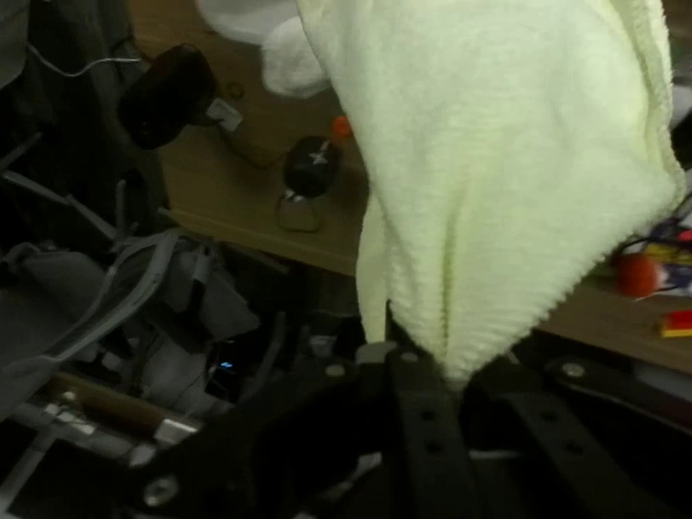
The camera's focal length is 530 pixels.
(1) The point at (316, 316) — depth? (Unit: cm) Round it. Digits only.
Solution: 274
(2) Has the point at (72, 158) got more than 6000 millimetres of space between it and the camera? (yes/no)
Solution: No.
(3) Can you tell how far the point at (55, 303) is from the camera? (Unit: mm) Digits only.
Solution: 2276
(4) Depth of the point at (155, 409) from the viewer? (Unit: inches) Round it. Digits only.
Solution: 100
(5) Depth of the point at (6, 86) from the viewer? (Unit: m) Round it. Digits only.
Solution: 2.17
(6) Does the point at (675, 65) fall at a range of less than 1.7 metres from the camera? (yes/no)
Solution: Yes.
